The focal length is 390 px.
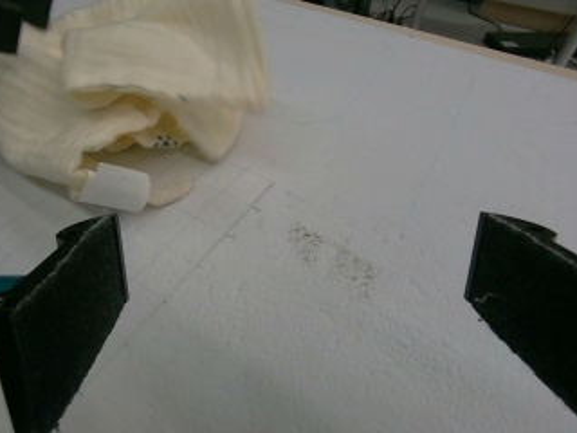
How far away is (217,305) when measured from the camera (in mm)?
172

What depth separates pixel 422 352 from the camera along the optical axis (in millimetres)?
168

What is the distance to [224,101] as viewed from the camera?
22.1 cm

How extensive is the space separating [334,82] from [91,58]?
0.628ft

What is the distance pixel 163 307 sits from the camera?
0.168 m

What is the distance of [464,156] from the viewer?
0.266 metres

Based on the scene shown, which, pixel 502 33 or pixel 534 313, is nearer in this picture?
pixel 534 313

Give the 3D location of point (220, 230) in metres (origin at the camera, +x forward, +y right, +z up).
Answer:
(0.202, -0.035, -0.007)

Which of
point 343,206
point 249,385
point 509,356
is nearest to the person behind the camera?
point 249,385

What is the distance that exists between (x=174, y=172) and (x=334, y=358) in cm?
13.8

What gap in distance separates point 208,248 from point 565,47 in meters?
1.879

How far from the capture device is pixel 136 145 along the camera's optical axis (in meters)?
0.243

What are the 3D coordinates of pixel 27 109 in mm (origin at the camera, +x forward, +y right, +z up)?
(200, -142, 59)

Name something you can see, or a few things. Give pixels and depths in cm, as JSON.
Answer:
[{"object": "cloth", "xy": [116, 82], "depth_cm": 18.7}, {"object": "white tag", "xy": [114, 188], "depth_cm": 18.2}]

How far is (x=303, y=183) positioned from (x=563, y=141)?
19.2cm

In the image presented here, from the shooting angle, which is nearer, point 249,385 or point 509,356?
point 249,385

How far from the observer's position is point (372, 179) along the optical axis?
24.1 centimetres

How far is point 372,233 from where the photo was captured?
21.1cm
